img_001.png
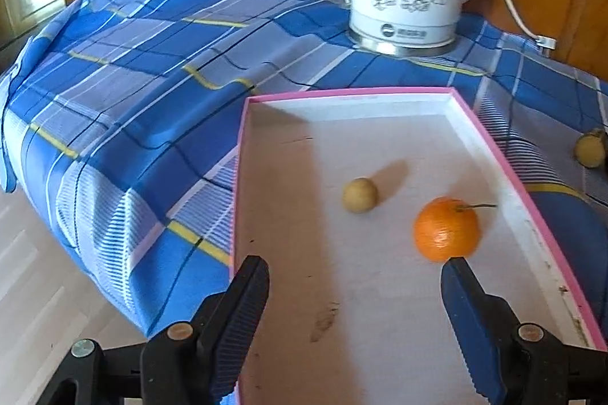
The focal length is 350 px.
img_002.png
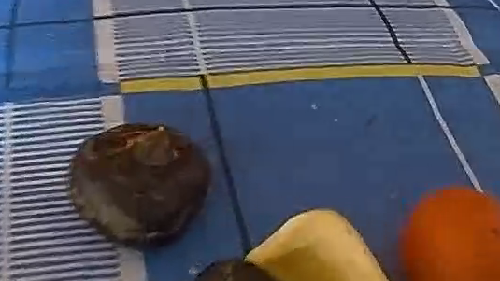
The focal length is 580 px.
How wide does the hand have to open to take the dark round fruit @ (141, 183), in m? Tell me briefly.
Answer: Maybe 0.042 metres.
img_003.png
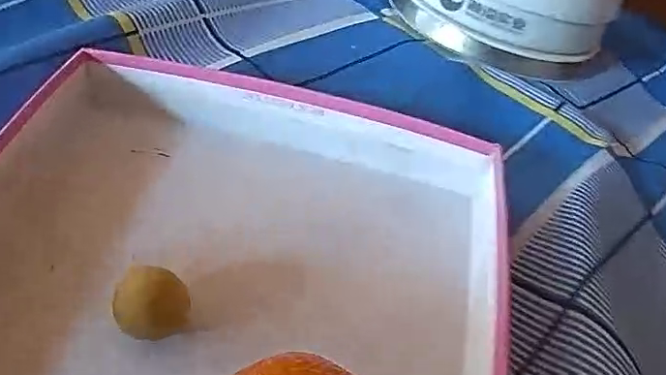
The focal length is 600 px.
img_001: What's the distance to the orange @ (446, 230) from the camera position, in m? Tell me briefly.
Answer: 0.193 metres.
